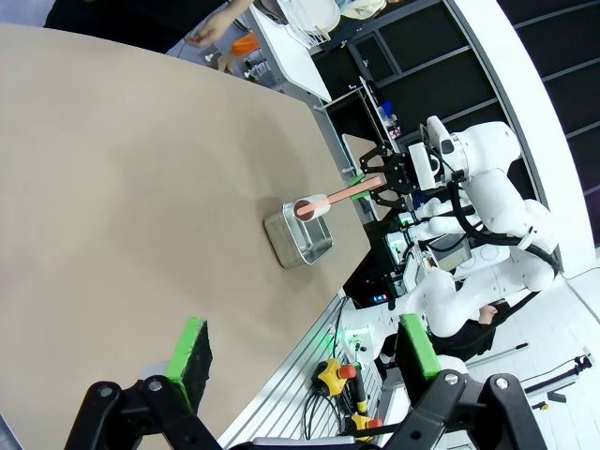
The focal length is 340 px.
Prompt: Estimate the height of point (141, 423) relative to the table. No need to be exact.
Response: Approx. 22 cm.

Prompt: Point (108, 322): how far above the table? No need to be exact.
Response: Approx. 0 cm.

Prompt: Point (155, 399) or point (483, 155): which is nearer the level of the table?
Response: Point (155, 399).

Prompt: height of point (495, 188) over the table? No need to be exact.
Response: Approx. 42 cm.

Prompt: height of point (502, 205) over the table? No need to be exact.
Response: Approx. 42 cm.

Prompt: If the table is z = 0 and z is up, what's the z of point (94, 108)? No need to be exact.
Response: Approx. 0 cm.

